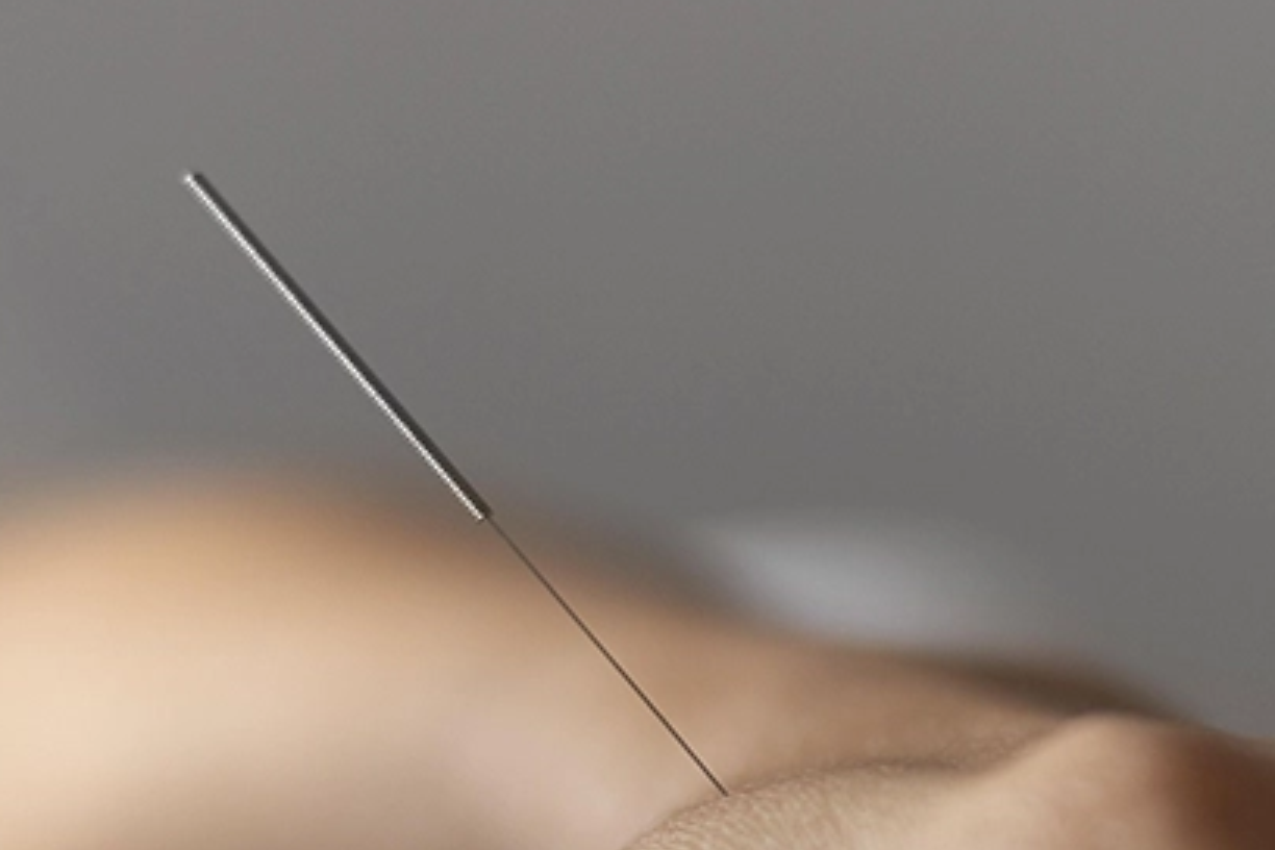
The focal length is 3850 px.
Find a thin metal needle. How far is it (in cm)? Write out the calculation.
Location: (429, 454)
Edge pixels: (192, 176), (723, 792)
Size in the image = √((723 − 192)² + (792 − 176)²) = 813 px
Physical size ≈ 4.2 cm
Depth = focal length × physical size ÷ size in the image = 3850 × 4.2 ÷ 813 = 19.9 cm
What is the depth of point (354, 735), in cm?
29.6
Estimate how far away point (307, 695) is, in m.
0.305
